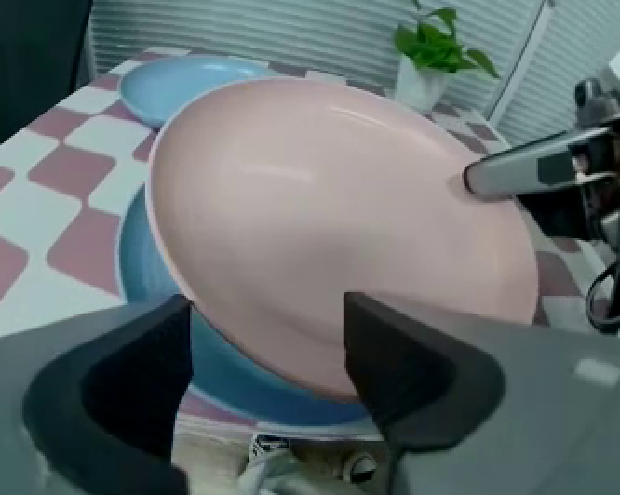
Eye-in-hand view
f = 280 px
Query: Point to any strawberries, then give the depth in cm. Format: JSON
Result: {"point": null, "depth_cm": null}
Query: Tell me how far into the scene the spot at (13, 252) sits, measured from the camera. Answer in cm. Format: JSON
Result: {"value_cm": 15.5}
Query: Tell me the distance from the camera to the spot at (520, 268). Answer in cm. Format: JSON
Result: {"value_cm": 17.5}
Query: Locate a blue plate and estimate the distance from the camera (cm). Format: JSON
Result: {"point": [149, 252], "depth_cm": 16.9}
